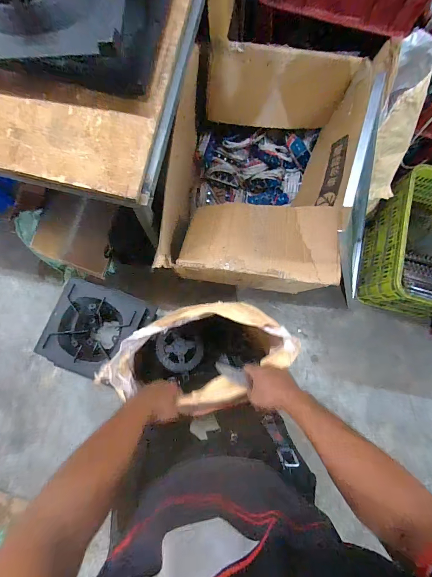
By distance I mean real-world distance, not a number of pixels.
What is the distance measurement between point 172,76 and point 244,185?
1.787 feet

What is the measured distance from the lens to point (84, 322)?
108.6 cm

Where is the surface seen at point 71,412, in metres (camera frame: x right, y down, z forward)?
(-0.595, 0.512, 1.243)

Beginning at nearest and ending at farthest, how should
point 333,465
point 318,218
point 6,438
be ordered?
point 333,465, point 318,218, point 6,438

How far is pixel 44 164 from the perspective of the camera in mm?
509

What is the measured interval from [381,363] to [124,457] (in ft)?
3.970

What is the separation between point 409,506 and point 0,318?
4.743 feet

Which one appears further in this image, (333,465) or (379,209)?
(379,209)

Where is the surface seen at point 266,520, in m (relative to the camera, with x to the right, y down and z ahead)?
(0.047, 0.216, 0.281)

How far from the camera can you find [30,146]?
509 millimetres

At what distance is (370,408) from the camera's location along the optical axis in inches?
49.50

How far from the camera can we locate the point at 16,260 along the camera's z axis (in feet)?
4.249

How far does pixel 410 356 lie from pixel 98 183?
1.374 meters

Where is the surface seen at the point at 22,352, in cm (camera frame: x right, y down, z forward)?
(-79.1, 26.0, 123.1)

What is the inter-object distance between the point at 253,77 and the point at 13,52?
59.2 cm

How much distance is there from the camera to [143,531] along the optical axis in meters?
0.309

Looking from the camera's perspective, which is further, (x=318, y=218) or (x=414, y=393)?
(x=414, y=393)

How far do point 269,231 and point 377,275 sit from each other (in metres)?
0.705

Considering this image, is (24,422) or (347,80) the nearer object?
(347,80)

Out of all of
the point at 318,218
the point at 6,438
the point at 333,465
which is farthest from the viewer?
the point at 6,438

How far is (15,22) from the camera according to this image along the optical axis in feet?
1.455

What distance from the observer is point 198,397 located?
0.617m

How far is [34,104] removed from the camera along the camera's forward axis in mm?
519
